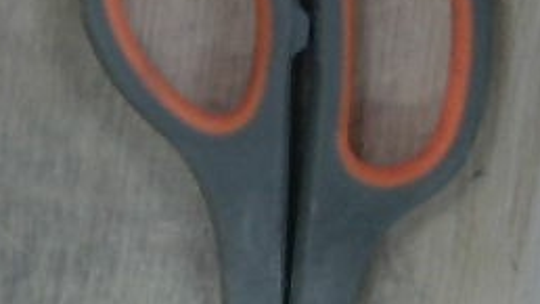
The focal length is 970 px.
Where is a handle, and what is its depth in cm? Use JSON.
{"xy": [350, 200], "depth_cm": 18.6}
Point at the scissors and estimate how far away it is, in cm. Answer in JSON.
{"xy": [300, 202], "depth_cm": 18.8}
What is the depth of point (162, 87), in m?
0.187
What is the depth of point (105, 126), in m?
0.194
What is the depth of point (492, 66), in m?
0.194
